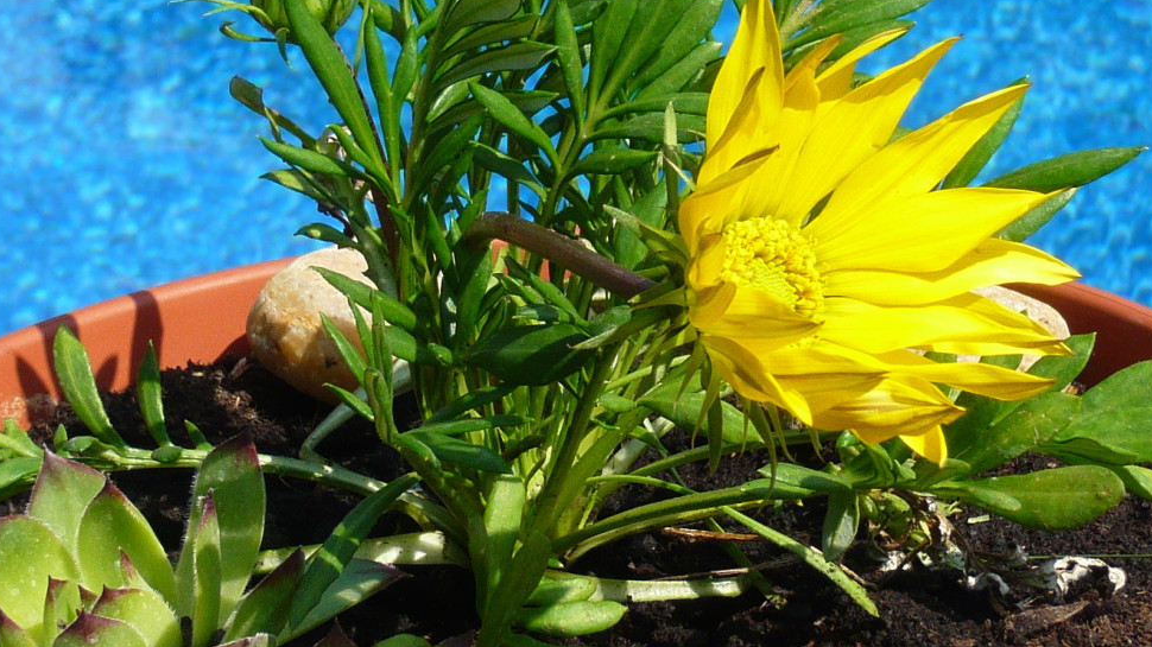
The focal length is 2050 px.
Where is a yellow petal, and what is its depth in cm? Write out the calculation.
Pixel: (954, 276)
Edges: (829, 291), (1078, 273)
Size in pixels = sqrt((1078 - 829)^2 + (291 - 273)^2) = 250 px
True size: about 3.7 cm
Distance = focal length * true size / size in pixels = 2050 * 3.7 / 250 = 30.3 cm
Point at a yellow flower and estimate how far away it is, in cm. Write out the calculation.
Pixel: (853, 246)
Edges: (744, 8), (944, 455)
Size in pixels = sqrt((944 - 744)^2 + (455 - 8)^2) = 490 px
True size: about 7.2 cm
Distance = focal length * true size / size in pixels = 2050 * 7.2 / 490 = 30.1 cm
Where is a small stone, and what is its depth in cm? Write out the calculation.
Pixel: (302, 322)
Edges: (295, 387), (320, 251)
Size in pixels = sqrt((320 - 295)^2 + (387 - 251)^2) = 138 px
True size: about 3.0 cm
Distance = focal length * true size / size in pixels = 2050 * 3.0 / 138 = 44.6 cm
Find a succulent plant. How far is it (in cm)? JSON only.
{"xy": [140, 611], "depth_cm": 33.0}
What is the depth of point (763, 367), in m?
0.272
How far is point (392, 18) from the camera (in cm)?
35.7
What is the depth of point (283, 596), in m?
0.333
